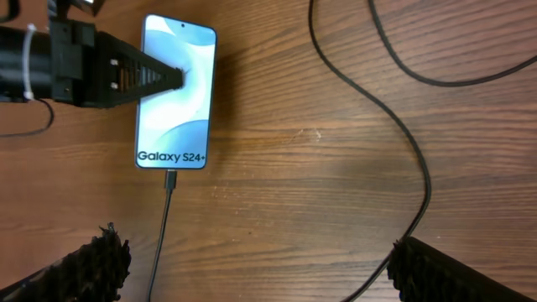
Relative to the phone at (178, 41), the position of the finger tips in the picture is lower.
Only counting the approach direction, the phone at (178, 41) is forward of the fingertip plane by 9.3in.
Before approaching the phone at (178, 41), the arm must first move 3.7in to the left and 2.2in up.
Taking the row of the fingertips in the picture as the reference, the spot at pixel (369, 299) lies below it.
